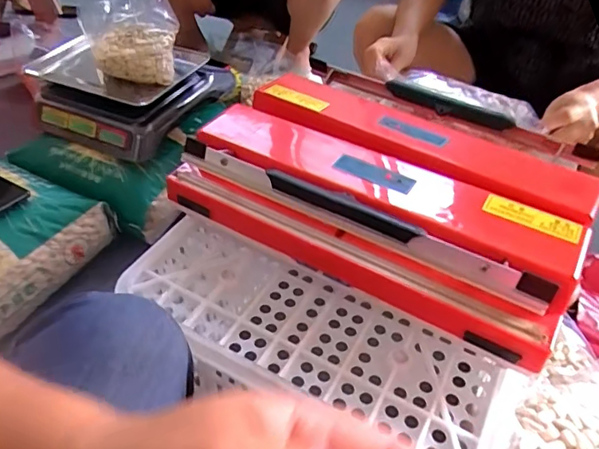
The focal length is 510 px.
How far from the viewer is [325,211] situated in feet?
1.737

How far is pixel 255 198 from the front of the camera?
1.874 feet

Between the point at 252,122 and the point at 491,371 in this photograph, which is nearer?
the point at 491,371

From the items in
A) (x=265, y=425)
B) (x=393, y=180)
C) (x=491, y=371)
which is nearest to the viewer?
(x=265, y=425)

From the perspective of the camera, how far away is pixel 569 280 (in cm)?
47.8

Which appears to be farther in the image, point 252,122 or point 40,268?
point 40,268

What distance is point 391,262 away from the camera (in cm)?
51.3

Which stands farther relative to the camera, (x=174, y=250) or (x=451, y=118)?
(x=451, y=118)

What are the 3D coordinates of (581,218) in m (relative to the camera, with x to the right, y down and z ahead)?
(0.286, -0.006, 0.539)

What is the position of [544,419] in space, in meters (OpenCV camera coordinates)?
(0.239, 0.190, 0.515)

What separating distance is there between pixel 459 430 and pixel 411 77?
53.6 centimetres

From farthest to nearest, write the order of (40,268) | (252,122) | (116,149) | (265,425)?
1. (116,149)
2. (40,268)
3. (252,122)
4. (265,425)

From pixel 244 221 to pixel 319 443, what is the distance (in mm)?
416

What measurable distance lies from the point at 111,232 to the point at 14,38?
114.4cm

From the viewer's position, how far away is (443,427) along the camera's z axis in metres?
0.463

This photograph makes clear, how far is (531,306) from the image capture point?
1.482 feet

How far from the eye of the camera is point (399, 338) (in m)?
0.537

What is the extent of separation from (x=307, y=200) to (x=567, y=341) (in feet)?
1.672

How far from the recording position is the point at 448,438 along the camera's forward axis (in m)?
0.458

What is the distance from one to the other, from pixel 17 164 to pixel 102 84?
0.255m

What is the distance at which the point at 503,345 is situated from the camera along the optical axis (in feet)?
1.556

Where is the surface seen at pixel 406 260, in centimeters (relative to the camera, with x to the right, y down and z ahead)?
(10.3, 3.5, 50.0)

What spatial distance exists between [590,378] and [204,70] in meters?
0.939
